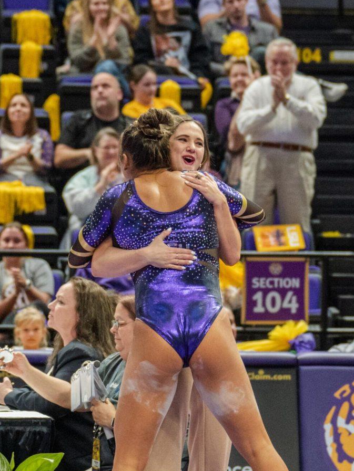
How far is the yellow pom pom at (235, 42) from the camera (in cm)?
1775.0
